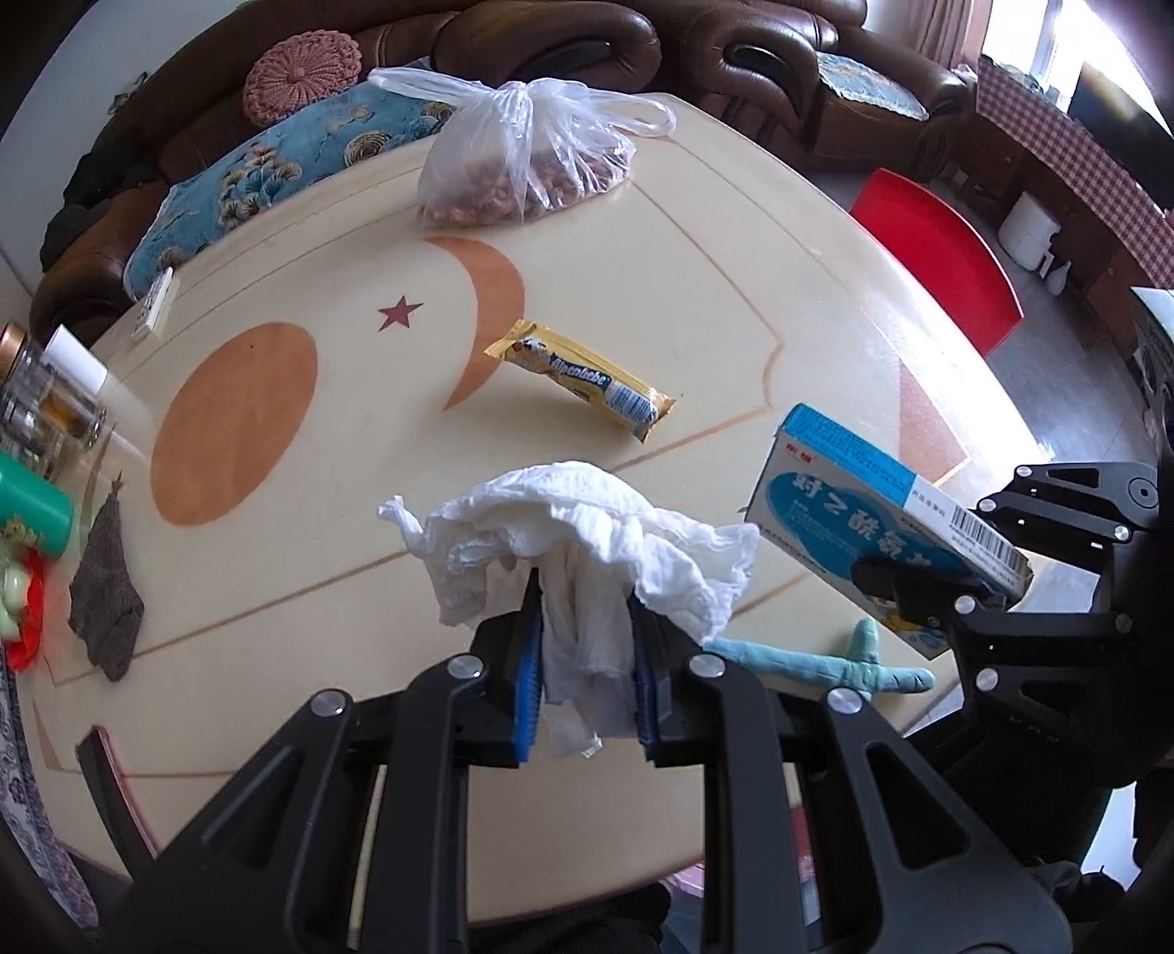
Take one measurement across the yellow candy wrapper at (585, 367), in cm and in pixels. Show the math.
True span ~ 2.6 cm
Edge pixels: (571, 393), (594, 352)
Span in pixels = sqrt((594 - 571)**2 + (393 - 352)**2) = 47 px
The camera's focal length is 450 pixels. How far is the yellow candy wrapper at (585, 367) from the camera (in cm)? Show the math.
Depth = focal length * true span / span in pixels = 450 * 2.6 / 47 = 24.9 cm
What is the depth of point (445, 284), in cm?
32.5
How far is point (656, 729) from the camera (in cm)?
6.8
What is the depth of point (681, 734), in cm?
6.6
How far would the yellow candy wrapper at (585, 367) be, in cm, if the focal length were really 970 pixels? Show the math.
Depth = focal length * true span / span in pixels = 970 * 2.6 / 47 = 53.7 cm
